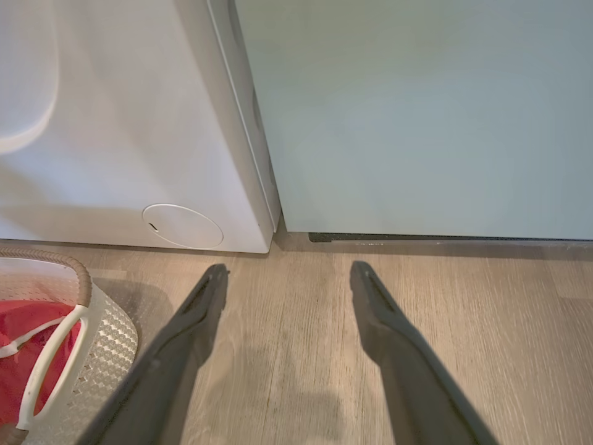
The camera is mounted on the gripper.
| depth at the pale teal cabinet seen at [446, 111] | 9.1 inches. |
| the surface at [301, 169] depth from viewpoint | 11.6 inches. |
| the surface at [254, 66] camera distance | 8.4 inches. |
